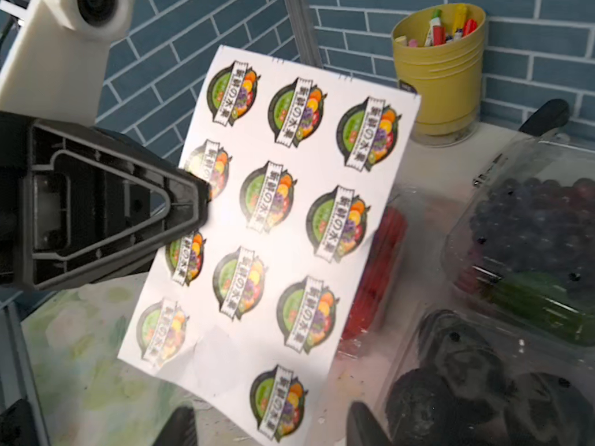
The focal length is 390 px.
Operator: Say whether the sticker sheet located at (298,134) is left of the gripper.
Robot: No.
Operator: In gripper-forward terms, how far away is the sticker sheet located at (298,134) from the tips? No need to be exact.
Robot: 7 cm.
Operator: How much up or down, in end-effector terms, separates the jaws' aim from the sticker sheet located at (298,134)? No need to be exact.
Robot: Up 4 cm.
